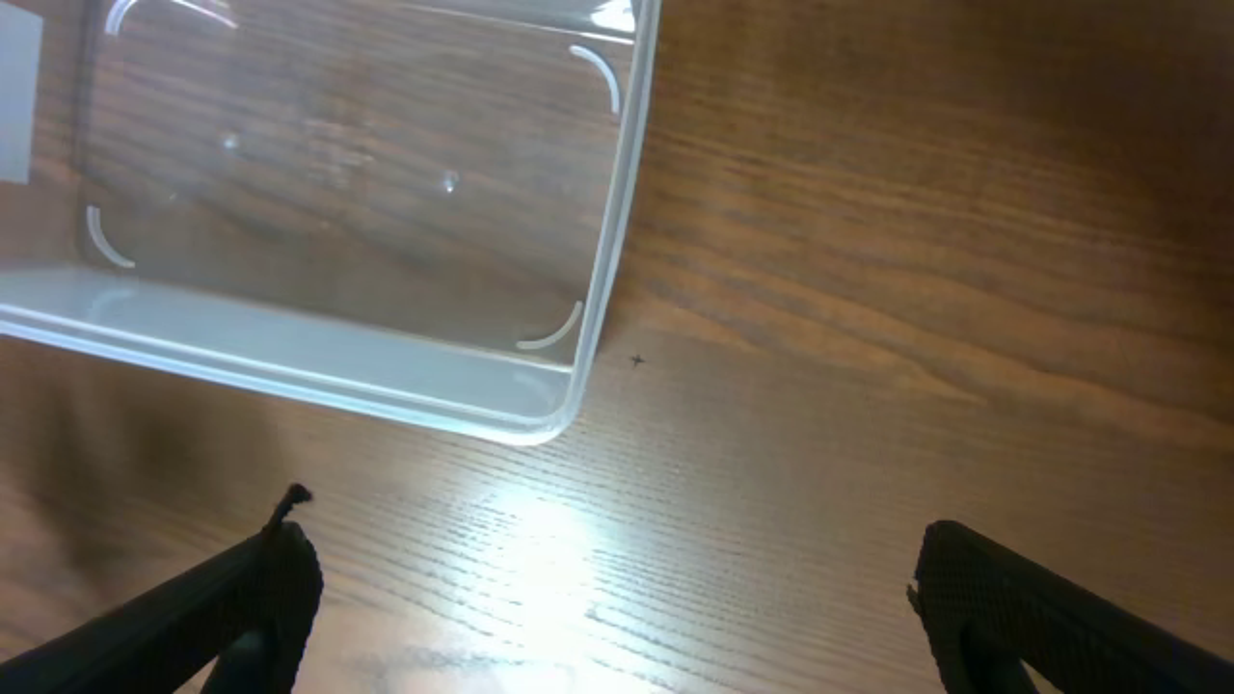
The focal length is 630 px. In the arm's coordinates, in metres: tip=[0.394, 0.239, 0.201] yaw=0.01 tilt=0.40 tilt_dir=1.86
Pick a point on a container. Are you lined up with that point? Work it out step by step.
Container: at (319, 176)
Going straight down, the gripper lands at: (664, 397)
Offset right in the picture: about -0.175 m
Offset up in the picture: about 0.111 m
Picture right, in the arm's axes = (cos(yaw), sin(yaw)) = (cos(0.01), sin(0.01)) = (1.000, 0.010)
Picture up, in the arm's axes = (-sin(yaw), cos(yaw)) = (-0.010, 1.000)
Move = offset right * picture right + offset up * picture up = -0.175 * (1.000, 0.010) + 0.111 * (-0.010, 1.000) = (-0.176, 0.109) m
Target = tip + move = (0.394, 0.239) + (-0.176, 0.109) = (0.218, 0.348) m
Length of the move = sqrt((-0.176)^2 + 0.109^2) = 0.207 m
Lined up (within 0.02 m)? 0.207 >= 0.02, so no
